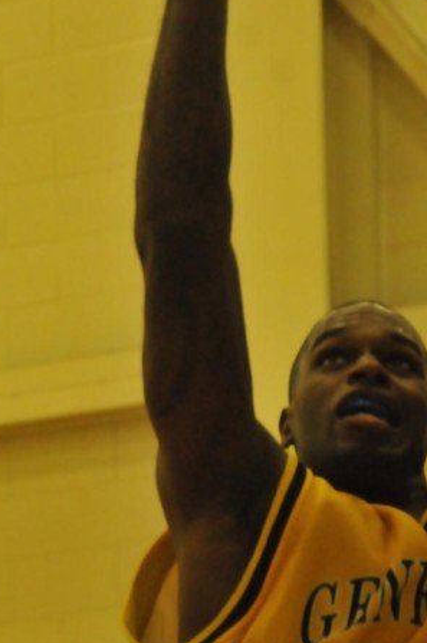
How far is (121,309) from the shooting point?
1685 centimetres

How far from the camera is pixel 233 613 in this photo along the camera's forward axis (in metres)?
6.52

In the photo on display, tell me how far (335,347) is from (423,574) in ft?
2.17

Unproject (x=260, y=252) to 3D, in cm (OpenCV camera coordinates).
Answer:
(15, -22, 1650)

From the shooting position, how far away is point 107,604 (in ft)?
53.6

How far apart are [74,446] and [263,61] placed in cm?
142

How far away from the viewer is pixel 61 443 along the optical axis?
16802mm

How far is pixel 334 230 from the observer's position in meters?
16.6

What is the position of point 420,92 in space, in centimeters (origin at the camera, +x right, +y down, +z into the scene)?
(68, -76, 1674)

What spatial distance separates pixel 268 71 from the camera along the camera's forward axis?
16.7 metres

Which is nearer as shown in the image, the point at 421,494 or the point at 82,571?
the point at 421,494

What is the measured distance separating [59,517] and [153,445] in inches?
15.4

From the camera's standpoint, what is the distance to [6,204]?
56.3ft

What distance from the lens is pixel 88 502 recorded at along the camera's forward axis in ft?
54.6

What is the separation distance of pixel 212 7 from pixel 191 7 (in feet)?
0.09

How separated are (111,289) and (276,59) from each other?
37.4 inches

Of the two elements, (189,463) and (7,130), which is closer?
(189,463)

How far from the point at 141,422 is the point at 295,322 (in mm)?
724

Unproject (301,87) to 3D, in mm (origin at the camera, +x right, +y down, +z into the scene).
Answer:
(288, -770, 16640)

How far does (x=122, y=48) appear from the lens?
1707 centimetres

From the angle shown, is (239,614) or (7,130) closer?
(239,614)
